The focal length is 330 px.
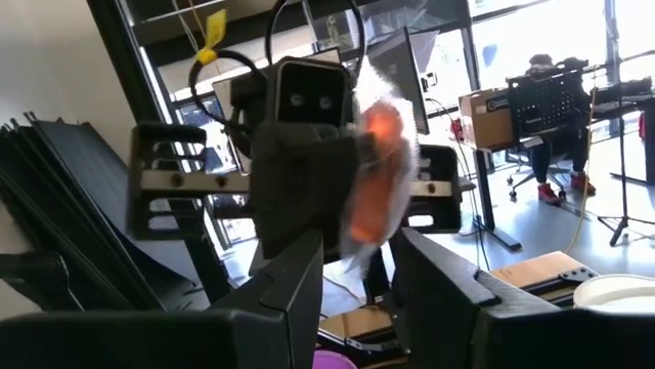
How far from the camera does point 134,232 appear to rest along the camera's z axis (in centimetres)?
16.1

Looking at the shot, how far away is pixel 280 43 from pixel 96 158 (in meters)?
2.12

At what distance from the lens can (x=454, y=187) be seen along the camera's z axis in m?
0.21

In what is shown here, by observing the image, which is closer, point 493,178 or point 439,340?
point 439,340

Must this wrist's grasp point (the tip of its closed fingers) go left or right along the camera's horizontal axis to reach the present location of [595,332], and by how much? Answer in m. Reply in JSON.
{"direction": "right", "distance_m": 0.018}

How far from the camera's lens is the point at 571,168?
2.91 m

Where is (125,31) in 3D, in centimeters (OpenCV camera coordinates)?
(-35.1, -25.9, 55.3)

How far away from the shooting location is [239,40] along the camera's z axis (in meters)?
3.54

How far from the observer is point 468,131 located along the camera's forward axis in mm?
2357

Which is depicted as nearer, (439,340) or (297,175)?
(439,340)

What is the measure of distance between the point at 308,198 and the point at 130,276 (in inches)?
121.77

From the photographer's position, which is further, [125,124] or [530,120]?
[125,124]

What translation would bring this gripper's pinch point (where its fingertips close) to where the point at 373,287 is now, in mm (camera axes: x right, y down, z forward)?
(95, 255, 779)

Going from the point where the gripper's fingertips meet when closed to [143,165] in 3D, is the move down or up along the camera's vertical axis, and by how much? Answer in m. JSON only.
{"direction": "up", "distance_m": 0.028}

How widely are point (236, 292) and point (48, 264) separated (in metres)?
0.47

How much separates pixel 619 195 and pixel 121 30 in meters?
3.44

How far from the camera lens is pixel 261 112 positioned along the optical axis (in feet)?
0.83

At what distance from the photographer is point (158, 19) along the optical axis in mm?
3369

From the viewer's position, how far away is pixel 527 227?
2635mm

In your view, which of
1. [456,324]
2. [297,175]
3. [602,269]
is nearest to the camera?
[456,324]

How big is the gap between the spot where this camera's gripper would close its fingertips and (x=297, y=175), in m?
0.06

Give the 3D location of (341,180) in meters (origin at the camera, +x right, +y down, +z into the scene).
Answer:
(0.003, -0.002, 0.127)

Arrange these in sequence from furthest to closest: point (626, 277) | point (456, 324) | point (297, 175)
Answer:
point (626, 277)
point (297, 175)
point (456, 324)

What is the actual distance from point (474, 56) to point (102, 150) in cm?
397.1

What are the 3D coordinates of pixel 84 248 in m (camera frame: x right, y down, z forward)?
(-1.906, 0.484, 2.510)

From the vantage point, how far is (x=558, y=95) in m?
2.08
